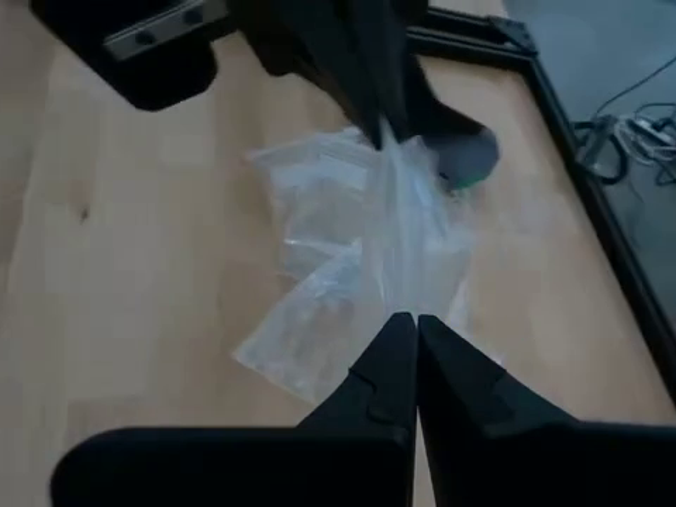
Operator: What is the distance between the camera and the spot at 176,342?
Robot: 31.0 cm
Operator: In this picture, how far from the camera is the spot at 14,476?
Robot: 25.4 cm
Operator: Taking depth into account, what's the distance between the spot at 176,342 and the spot at 648,242?
Robot: 176.7 cm
Operator: Please report the distance between the lens and the spot at 537,231.
Robot: 45.2 cm
Operator: From the camera's point of view, is the spot at 504,190 or the spot at 648,242 farther away?
Robot: the spot at 648,242
